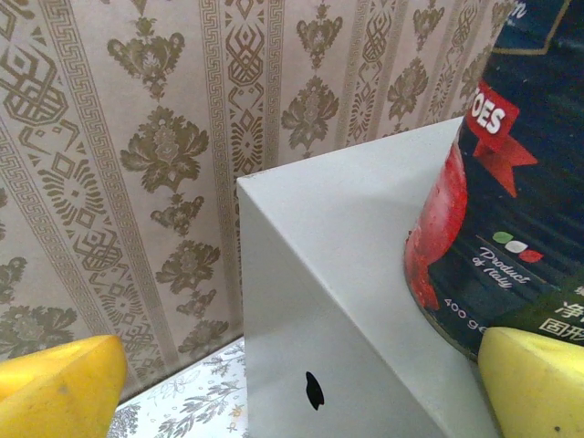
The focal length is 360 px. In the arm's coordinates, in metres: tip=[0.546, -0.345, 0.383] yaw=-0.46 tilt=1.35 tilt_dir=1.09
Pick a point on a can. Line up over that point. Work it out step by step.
Can: at (494, 255)
Going straight down, the gripper lands at: (300, 362)
Gap right in the image: about 0.042 m
Gap up in the image: about 0.005 m
Image right, in the arm's axes = (cos(yaw), sin(yaw)) = (cos(-0.46), sin(-0.46)) = (0.896, -0.444)
Image up, in the arm's axes = (-sin(yaw), cos(yaw)) = (0.444, 0.896)
Move = gap right * image right + gap up * image up = 0.042 * (0.896, -0.444) + 0.005 * (0.444, 0.896) = (0.040, -0.014) m
Target = tip + move = (0.546, -0.345) + (0.040, -0.014) = (0.586, -0.359) m
Length of the move = sqrt(0.040^2 + (-0.014)^2) = 0.042 m
Already lined up (within 0.02 m)? 0.042 >= 0.02, so no
